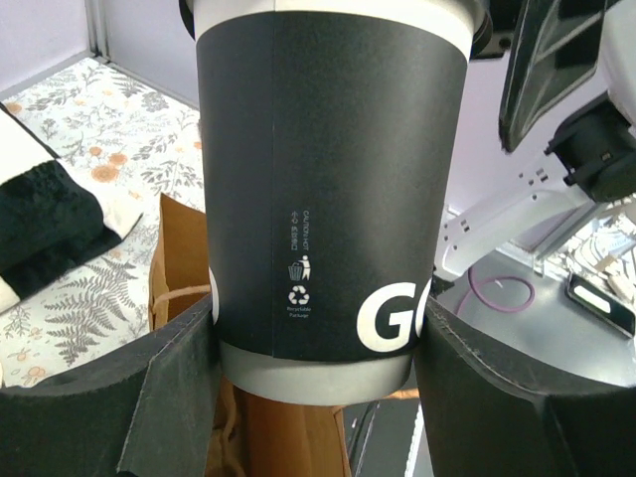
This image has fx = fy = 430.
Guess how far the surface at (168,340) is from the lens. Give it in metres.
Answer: Depth: 0.099 meters.
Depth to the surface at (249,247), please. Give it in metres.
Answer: The surface at (249,247) sits about 0.104 meters away.
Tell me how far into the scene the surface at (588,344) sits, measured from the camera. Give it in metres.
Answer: Maybe 0.761 meters.
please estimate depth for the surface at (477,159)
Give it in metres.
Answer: Depth: 0.802 meters.
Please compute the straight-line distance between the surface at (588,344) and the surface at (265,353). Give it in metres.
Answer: That's roughly 0.844 meters.
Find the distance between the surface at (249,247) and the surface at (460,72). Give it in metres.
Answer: Somewhere around 0.068 meters.
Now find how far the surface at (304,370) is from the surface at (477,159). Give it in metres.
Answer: It's about 0.781 meters.
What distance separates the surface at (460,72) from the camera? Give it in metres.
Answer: I'd say 0.105 meters.
